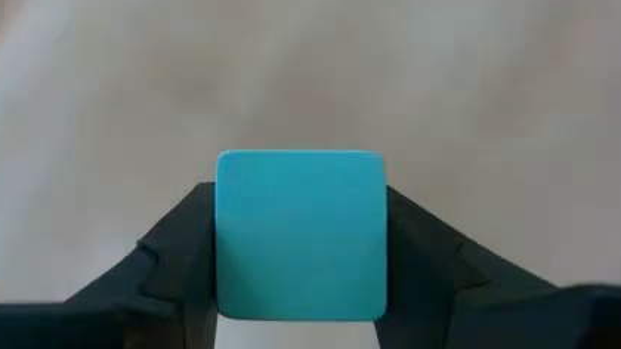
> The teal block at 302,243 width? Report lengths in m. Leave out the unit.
0.030
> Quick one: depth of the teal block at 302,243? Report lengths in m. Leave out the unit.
0.082
